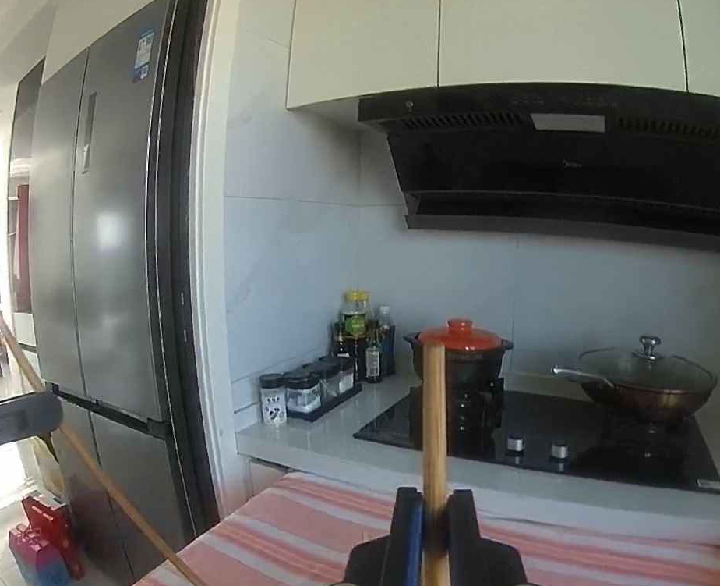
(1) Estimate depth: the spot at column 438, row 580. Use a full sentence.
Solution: Relative to the camera, the spot at column 438, row 580 sits at a depth of 4.2 inches.
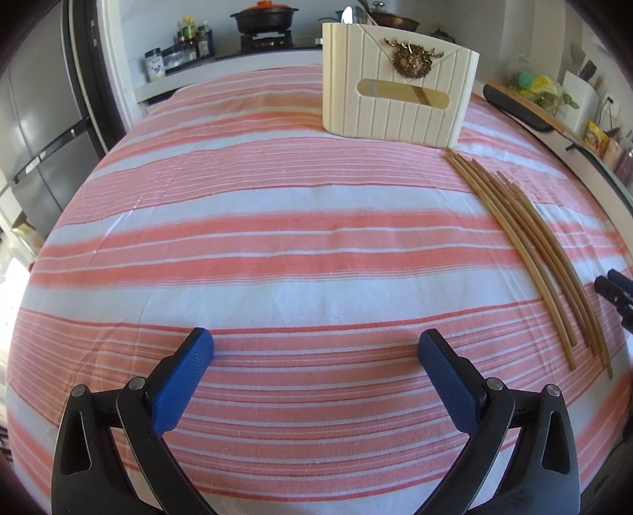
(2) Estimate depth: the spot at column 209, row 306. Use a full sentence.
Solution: Relative to the camera, the spot at column 209, row 306 sits at a depth of 4.7 inches.
